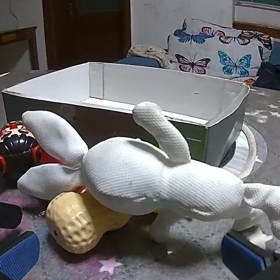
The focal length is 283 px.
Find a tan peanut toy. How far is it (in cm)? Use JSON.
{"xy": [77, 222], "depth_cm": 18.1}
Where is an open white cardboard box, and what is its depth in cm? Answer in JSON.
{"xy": [220, 128], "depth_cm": 23.9}
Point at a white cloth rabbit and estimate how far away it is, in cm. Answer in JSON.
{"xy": [160, 180], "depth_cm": 16.1}
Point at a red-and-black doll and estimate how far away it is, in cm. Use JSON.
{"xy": [13, 150], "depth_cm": 25.3}
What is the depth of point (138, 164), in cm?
16.3
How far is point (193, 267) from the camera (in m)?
0.187
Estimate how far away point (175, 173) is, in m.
0.161
